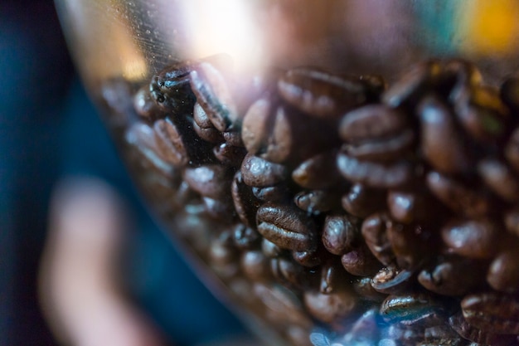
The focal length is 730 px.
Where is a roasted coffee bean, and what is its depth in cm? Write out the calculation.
Pixel: (321, 92)
Edge pixels: (278, 85), (366, 98)
Size in pixels = √((366 - 278)² + (98 - 85)²) = 89 px
Actual size ≈ 1.2 cm
Depth = focal length · actual size / size in pixels = 730 · 1.2 / 89 = 9.8 cm
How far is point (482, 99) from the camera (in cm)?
9.2
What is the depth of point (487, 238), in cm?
9.5
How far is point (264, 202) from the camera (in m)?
0.117
